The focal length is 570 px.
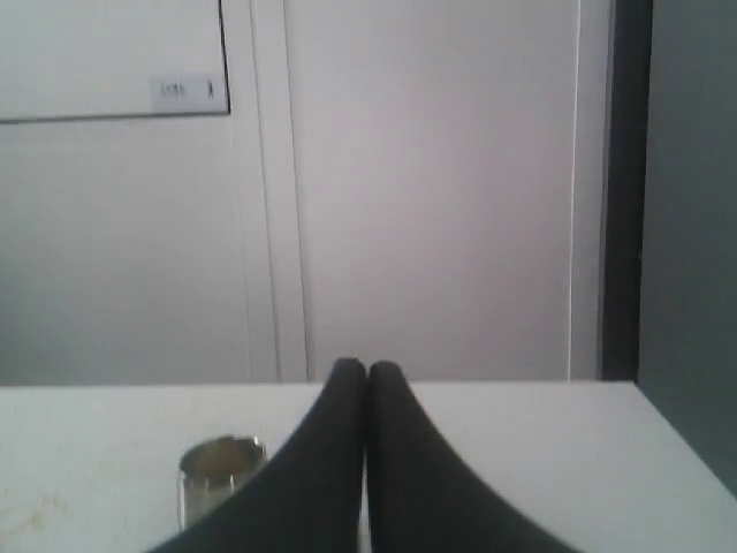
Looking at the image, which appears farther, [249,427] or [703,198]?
[703,198]

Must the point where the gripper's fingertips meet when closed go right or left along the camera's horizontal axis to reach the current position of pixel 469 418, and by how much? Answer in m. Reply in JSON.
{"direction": "right", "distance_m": 0.123}

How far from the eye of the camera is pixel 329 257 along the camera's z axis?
1.198 m

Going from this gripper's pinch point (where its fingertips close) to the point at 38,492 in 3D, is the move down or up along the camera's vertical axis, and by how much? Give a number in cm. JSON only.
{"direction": "down", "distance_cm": 20.6}

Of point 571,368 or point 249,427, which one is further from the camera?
point 571,368

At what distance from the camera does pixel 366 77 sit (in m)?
1.122

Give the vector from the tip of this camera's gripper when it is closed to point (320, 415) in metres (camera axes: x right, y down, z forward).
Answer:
(-0.007, -0.006, -0.031)

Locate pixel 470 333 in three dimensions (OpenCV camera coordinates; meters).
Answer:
(0.220, 0.175, 1.212)

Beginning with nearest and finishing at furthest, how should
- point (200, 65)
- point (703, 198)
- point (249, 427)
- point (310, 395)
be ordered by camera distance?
point (249, 427) → point (310, 395) → point (703, 198) → point (200, 65)

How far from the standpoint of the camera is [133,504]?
542mm

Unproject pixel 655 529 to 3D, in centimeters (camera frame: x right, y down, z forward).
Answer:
(24.2, 23.4, 48.1)

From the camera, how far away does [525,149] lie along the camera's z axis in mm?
1137

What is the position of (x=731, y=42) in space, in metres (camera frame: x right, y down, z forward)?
(0.488, -0.280, 0.765)

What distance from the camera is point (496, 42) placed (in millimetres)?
1100

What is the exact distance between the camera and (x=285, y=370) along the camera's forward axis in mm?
1259

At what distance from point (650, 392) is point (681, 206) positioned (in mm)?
371

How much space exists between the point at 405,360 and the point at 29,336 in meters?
0.841

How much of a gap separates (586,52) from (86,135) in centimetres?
101.5

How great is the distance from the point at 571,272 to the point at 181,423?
2.700 ft

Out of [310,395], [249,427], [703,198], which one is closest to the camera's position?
[249,427]

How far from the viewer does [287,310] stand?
1230 mm

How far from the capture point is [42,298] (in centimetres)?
126.3

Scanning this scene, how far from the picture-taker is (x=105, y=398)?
0.781 m

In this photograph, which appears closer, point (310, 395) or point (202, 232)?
point (310, 395)

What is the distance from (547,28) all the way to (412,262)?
1.713 ft

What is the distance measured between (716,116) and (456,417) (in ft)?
1.849

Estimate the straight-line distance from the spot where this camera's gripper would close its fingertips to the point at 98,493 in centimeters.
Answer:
55.2
